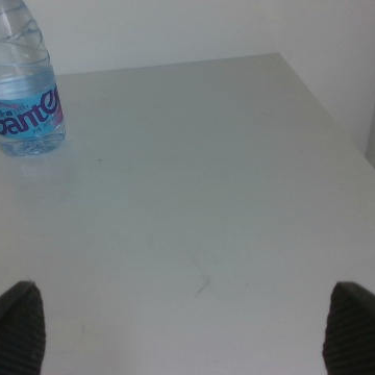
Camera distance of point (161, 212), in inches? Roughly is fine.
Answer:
About 15 inches.
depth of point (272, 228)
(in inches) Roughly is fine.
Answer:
The camera is 14 inches from point (272, 228).
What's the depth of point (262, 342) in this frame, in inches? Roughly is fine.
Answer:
I'd estimate 11 inches.
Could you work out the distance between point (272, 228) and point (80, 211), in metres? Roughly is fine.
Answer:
Around 0.15 metres.
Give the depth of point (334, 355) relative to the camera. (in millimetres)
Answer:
Maybe 114 millimetres.
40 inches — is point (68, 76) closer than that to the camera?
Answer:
yes
